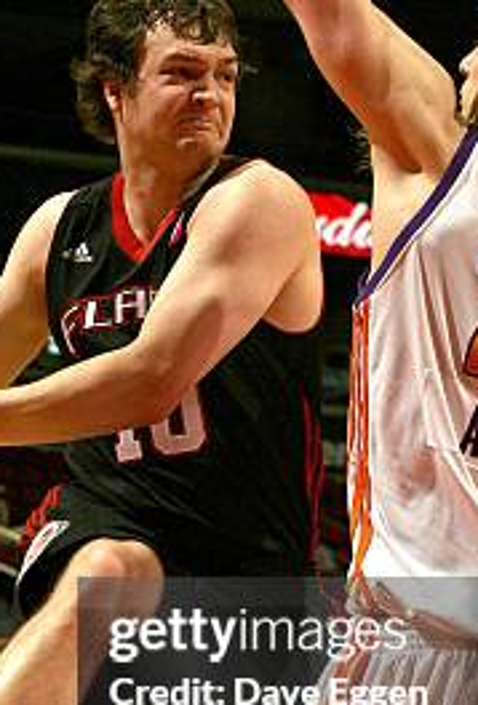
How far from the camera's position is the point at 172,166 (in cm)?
439

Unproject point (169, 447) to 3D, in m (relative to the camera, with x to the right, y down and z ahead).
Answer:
(-0.13, 0.18, 4.24)

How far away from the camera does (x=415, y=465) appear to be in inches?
131

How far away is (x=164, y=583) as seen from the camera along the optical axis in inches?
164

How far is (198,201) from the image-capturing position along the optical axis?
4230mm

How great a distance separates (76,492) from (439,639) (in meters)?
1.21

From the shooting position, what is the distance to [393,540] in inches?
131

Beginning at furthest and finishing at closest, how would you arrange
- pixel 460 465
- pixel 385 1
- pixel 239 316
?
pixel 385 1 > pixel 239 316 > pixel 460 465

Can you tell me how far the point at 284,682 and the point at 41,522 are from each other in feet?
1.83

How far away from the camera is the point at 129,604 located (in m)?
4.11

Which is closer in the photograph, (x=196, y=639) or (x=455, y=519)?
(x=455, y=519)

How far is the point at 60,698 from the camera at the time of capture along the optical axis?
13.1 feet

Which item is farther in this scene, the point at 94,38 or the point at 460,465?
the point at 94,38

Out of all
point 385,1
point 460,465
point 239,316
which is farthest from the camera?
point 385,1

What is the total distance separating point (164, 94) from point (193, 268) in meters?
0.56

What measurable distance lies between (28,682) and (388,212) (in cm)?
115

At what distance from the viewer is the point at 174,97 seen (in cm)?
438

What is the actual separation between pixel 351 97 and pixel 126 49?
1.24 meters

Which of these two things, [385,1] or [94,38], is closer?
[94,38]

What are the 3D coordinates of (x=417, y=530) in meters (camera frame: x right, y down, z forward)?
(0.26, 0.26, 3.32)

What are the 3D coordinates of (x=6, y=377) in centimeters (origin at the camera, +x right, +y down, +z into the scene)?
(-46, 5, 450)

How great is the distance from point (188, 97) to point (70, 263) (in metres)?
0.40

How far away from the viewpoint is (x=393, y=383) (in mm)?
3325
